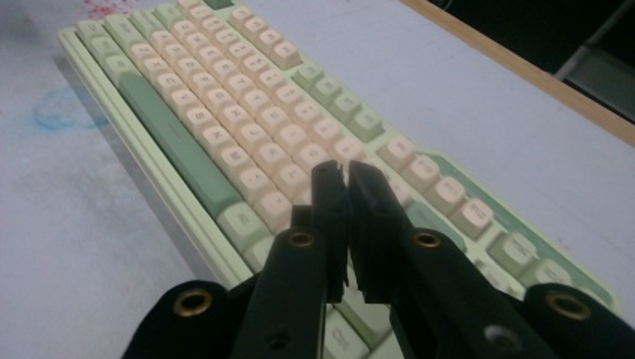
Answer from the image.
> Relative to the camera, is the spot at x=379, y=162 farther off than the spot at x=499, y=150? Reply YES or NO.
NO
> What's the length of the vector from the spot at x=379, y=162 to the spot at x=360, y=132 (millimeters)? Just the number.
27
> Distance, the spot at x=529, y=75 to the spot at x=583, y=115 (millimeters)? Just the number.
96
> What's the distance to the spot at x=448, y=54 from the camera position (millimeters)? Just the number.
362
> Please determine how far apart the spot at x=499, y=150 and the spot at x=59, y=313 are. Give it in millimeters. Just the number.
314
